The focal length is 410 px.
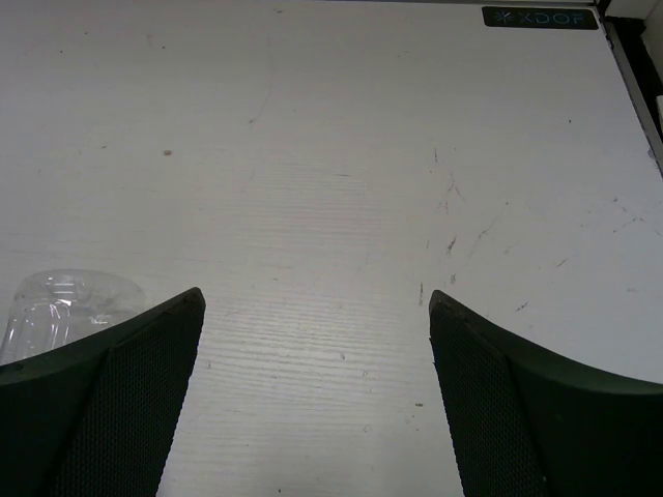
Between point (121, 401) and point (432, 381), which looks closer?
point (121, 401)

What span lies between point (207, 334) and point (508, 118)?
295mm

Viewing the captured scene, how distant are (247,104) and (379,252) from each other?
0.183 m

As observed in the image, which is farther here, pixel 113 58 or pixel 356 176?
pixel 113 58

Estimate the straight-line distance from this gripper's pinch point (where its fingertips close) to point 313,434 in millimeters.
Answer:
116

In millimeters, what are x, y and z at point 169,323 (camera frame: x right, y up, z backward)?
(-48, -20, -118)

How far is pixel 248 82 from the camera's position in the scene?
1.204ft

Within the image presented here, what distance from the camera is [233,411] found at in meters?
0.235

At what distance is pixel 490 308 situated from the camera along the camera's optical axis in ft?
0.859

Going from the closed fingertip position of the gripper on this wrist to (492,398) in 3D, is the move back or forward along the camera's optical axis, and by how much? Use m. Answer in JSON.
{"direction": "back", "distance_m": 0.060}

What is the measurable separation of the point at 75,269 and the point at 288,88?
0.228 metres

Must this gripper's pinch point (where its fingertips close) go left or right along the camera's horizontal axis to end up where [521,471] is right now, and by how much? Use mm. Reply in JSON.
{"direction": "right", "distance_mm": 42}

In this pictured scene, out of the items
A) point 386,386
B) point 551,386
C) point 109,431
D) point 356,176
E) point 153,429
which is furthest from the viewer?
point 356,176

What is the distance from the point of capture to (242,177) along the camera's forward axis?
31.6 cm

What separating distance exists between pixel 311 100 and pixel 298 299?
7.32 inches

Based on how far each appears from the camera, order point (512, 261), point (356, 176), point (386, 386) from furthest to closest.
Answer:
1. point (356, 176)
2. point (512, 261)
3. point (386, 386)

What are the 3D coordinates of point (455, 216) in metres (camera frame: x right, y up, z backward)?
(0.090, 0.028, -0.295)

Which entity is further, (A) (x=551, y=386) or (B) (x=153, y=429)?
(B) (x=153, y=429)

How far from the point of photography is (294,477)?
21.8cm

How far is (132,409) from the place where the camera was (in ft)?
0.318

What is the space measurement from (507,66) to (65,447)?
42.2 cm

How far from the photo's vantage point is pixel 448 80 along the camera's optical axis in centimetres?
36.4

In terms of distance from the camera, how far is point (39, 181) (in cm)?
31.8

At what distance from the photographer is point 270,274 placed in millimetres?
276

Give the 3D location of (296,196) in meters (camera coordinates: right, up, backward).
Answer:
(-0.026, 0.044, -0.306)

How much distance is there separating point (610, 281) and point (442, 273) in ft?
0.369

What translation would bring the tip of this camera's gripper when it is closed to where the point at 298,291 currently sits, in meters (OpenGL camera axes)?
(-0.016, -0.008, -0.120)
